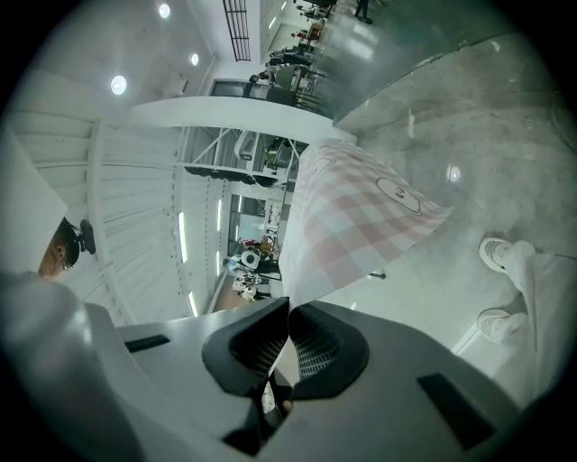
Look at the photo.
Prompt: Camera distance of the spot at (191,182)?
A: 4.2 m
B: 2.5 m
Response: B

Prompt: How far off is the spot at (178,228) from whoever took this picture?
A: 1.2 m
B: 2.4 m
Response: B

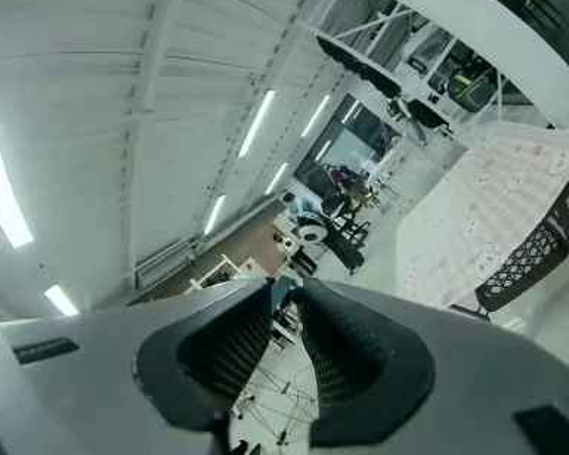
Prompt: Camera distance of the spot at (83,175)?
A: 0.8 m
B: 0.2 m
C: 1.7 m
D: 0.4 m
Response: C

Prompt: How far off is the spot at (444,40) from whoever took this picture?
A: 1.6 m
B: 0.9 m
C: 2.8 m
Response: B

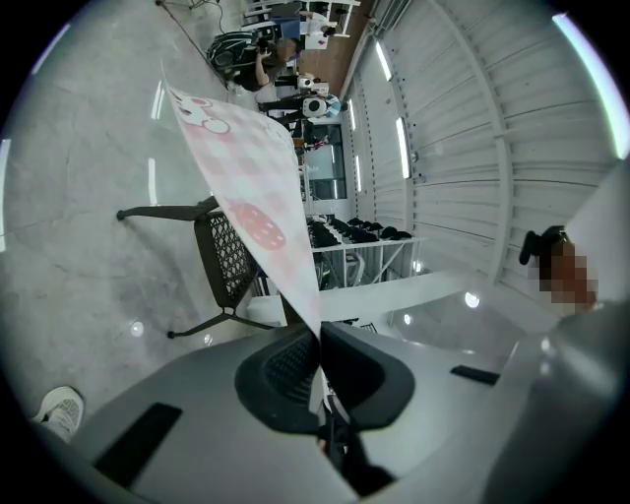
Prompt: Camera distance of the spot at (445,186)?
A: 1.9 m
B: 3.8 m
C: 7.4 m
Response: A

Prompt: How far off is the spot at (453,250) from whoever took this picture?
A: 2.0 m
B: 1.3 m
Response: A

